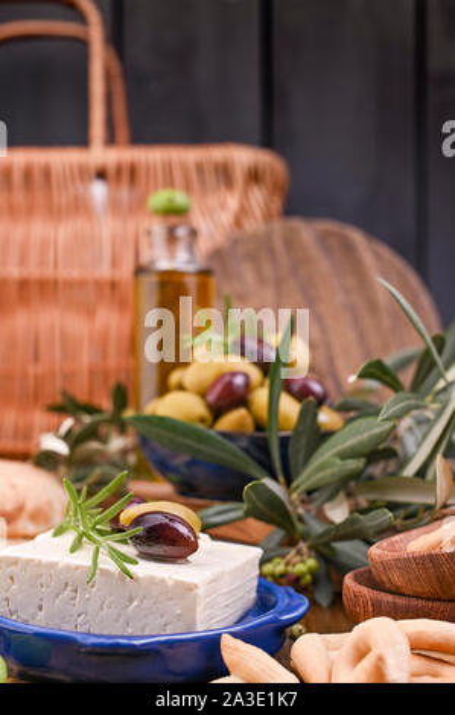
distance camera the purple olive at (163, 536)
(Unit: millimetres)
Its depth is about 572 mm.

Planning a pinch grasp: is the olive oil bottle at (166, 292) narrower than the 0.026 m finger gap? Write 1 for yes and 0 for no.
0

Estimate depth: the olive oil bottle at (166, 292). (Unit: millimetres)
About 948 mm from the camera.

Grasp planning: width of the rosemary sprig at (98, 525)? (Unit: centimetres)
3.9 cm

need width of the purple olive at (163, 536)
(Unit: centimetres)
Something like 1.9 cm.

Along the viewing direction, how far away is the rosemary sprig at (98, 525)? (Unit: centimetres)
Roughly 59.1 cm.

